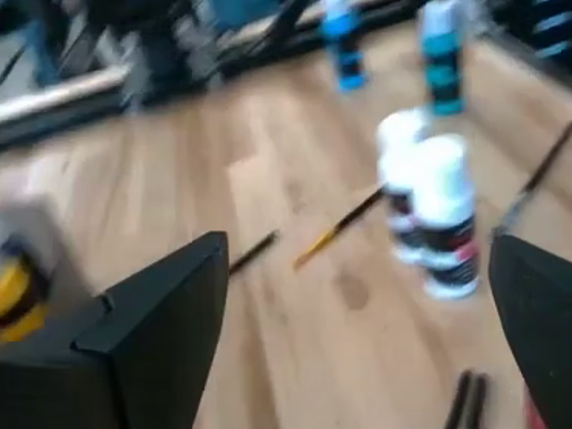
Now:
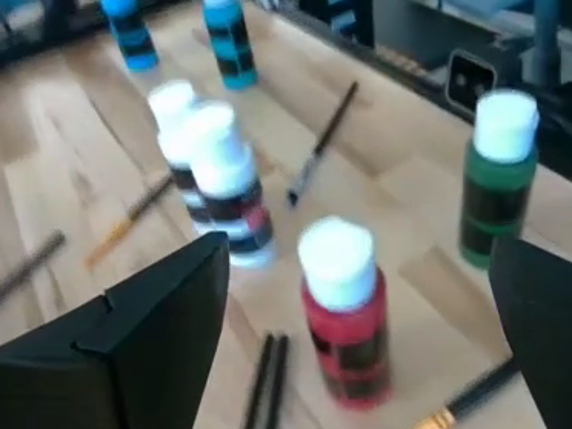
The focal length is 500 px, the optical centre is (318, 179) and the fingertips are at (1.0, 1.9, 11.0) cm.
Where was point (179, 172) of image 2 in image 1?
[391, 196]
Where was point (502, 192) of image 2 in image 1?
out of view
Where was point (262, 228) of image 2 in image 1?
[471, 262]
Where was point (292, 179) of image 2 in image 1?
[498, 214]
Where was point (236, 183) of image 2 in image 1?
[455, 216]
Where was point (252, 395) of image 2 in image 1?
out of view
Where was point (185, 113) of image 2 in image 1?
[412, 142]
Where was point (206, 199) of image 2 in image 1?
[416, 225]
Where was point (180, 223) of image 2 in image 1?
[380, 243]
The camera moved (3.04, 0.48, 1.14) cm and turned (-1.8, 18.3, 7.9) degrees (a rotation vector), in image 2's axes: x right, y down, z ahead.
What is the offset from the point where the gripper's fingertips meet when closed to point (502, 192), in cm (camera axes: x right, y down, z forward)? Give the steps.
Same point in image 1: out of view, so can't triangulate
Depth ≈ 23.7 cm
Right of the camera = (x - centre x) × depth / focal length = (502 - 318) × 23.7 / 500 = 8.7 cm
Down from the camera = (y - centre y) × depth / focal length = (192 - 179) × 23.7 / 500 = 0.6 cm
Offset = (right, down, depth) - fingertips = (8.7, 0.6, 23.7) - (1.0, 1.9, 11.0) = (7.7, -1.3, 12.7) cm
Is that point where the fingertips would close? no
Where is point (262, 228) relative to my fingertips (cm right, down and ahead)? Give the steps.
Same point in image 1: (471, 262)
Lens distortion: small
Corrected for the turn = (471, 262) rotated by (1.8, -18.3, -7.9) degrees = (315, 232)
Shift in x = 315 - 262 = 53 px
Pixels from centre = 315 - 318 = -3 px
Depth = (focal length × move right - pixels from centre × move ahead) / shift = (500 × 3.04 - (-3) × 1.14) / 53 = (1520 - (-3.42)) / 53 = 1523.42 / 53 = 28.7 cm
Right of the camera = (x - centre x) × depth / focal length = (262 - 318) × 28.7 / 500 = -3.2 cm
Down from the camera = (y - centre y) × depth / focal length = (228 - 179) × 28.7 / 500 = 2.8 cm
Offset = (right, down, depth) - fingertips = (-3.2, 2.8, 28.7) - (1.0, 1.9, 11.0) = (-4.2, 0.9, 17.7) cm
Is that point where the fingertips would close? no
